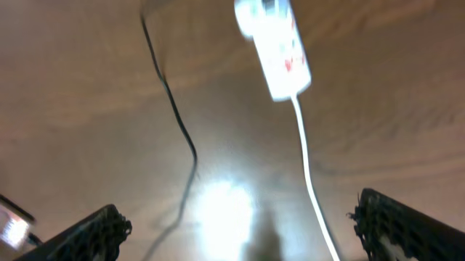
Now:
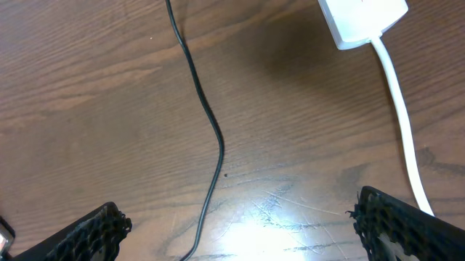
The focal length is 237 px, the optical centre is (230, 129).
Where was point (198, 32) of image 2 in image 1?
[176, 75]
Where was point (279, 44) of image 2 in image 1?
[234, 91]
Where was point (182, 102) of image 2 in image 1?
[165, 126]
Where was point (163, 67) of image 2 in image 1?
[149, 99]
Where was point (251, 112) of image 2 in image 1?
[214, 135]
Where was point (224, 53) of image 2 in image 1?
[196, 93]
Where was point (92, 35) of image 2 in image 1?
[87, 67]
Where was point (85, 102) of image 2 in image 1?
[86, 120]
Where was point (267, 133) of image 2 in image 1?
[225, 150]
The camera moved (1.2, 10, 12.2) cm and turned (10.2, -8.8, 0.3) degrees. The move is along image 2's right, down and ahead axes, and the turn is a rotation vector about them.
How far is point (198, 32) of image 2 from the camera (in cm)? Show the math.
Same point in image 1: (176, 75)
Lens distortion: small
With the camera's turn undone = (176, 75) rotated by (-10.2, 8.8, -0.3) degrees = (214, 119)
Disparity in y = 119 - 32 = 87 px
Pixels from centre = 119 - 129 = -10 px
Depth = (focal length * move down - pixels from centre * move ahead) / disparity = (237 * 10 - (-10) * 12.2) / 87 = (2370 - (-122)) / 87 = 2492 / 87 = 28.6 cm
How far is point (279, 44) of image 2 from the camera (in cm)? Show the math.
Same point in image 1: (234, 91)
Lens distortion: small
With the camera's turn undone = (234, 91) rotated by (-10.2, 8.8, -0.3) degrees = (271, 133)
Disparity in y = 133 - 44 = 89 px
Pixels from centre = 133 - 129 = 4 px
Depth = (focal length * move down - pixels from centre * move ahead) / disparity = (237 * 10 - 4 * 12.2) / 89 = (2370 - 48.8) / 89 = 2321.2 / 89 = 26.1 cm
